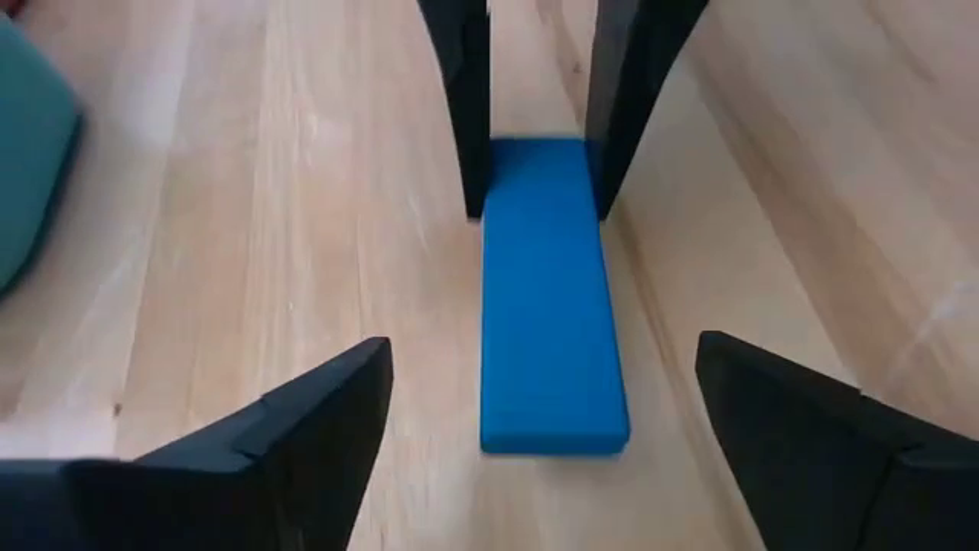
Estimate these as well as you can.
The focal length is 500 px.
Q: What's the depth to the small blue block at (x=552, y=400)? In inches, please. Use a full sentence.
A: Along the camera's viewing axis, the small blue block at (x=552, y=400) is 3.9 inches out.
Q: I'm wondering whether the small blue block at (x=552, y=400) is less wide than 2 inches.
A: Yes.
